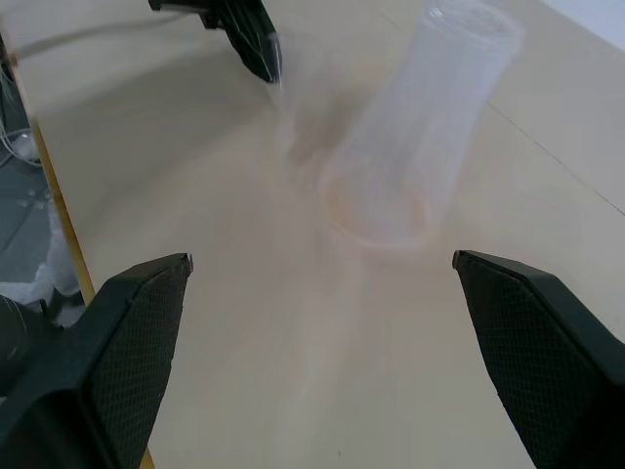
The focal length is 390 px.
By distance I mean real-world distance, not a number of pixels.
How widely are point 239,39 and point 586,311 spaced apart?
25.8 centimetres

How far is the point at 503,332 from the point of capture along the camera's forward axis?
0.078 meters

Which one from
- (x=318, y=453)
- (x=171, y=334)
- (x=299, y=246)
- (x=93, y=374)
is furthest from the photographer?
(x=299, y=246)

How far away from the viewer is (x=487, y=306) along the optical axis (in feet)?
0.279

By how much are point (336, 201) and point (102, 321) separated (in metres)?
0.210

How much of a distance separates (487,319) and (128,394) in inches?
2.89

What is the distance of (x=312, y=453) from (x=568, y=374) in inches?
5.65

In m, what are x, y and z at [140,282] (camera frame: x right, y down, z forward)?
(-0.032, 0.009, 0.073)

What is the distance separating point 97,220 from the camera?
23.5 cm

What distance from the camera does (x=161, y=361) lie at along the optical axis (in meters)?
0.080

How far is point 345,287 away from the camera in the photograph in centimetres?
22.7

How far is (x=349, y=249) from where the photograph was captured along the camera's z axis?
0.242 meters

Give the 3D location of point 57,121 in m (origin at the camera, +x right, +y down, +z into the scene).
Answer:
(-0.179, -0.080, 0.273)

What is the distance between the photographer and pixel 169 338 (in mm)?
85

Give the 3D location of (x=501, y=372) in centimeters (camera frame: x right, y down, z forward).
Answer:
(4.0, 2.9, 7.9)

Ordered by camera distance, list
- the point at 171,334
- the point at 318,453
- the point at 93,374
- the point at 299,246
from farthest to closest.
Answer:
1. the point at 299,246
2. the point at 318,453
3. the point at 171,334
4. the point at 93,374

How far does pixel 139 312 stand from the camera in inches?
2.71

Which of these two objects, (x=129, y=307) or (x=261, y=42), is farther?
(x=261, y=42)

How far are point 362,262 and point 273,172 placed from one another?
0.292ft

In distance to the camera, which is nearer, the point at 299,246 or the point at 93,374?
the point at 93,374

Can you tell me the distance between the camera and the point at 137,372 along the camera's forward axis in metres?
0.067

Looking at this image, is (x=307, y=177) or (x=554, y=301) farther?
(x=307, y=177)

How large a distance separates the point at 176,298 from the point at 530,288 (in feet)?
0.248
